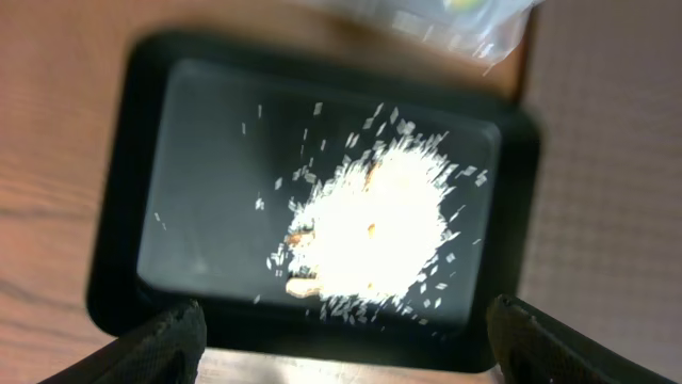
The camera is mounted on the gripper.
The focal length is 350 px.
Can you estimate how wide the black tray at x=188, y=240 actually is? Tell me briefly.
It's about 27.4 cm across.
camera to the black tray at x=188, y=240 distance pls
Tell me briefly.
Approximately 24.1 cm.
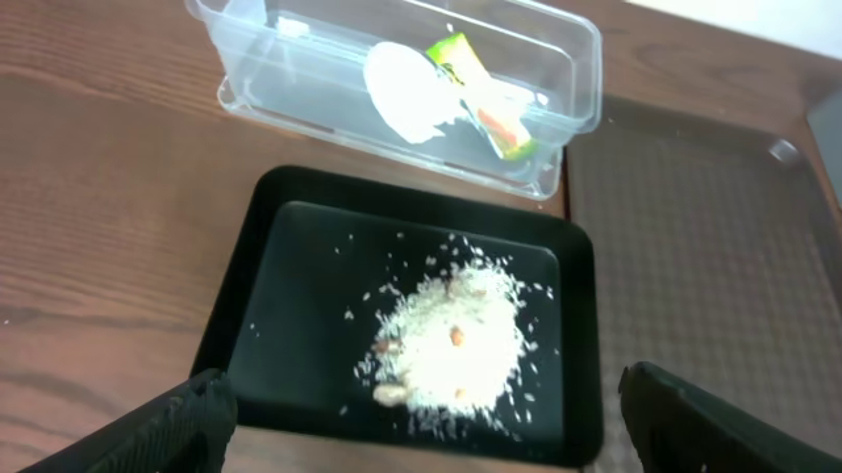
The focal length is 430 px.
camera to the black tray at x=320, y=251 distance pls
Tell me briefly.
Approximately 34.6 cm.
